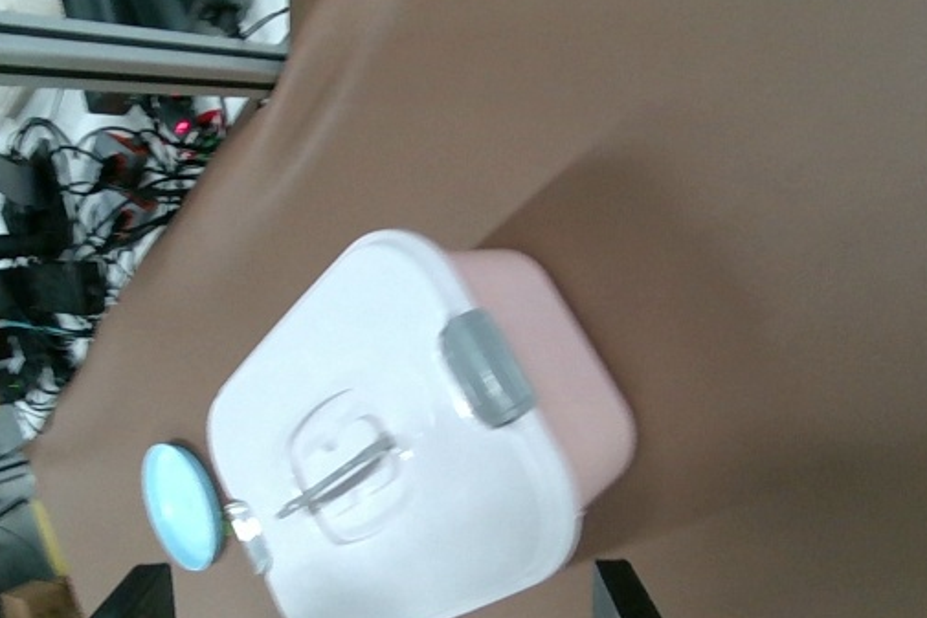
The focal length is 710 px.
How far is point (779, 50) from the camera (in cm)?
41.0
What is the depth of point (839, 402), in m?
0.421
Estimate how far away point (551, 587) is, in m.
0.592
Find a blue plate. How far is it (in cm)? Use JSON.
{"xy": [182, 505], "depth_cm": 100.0}
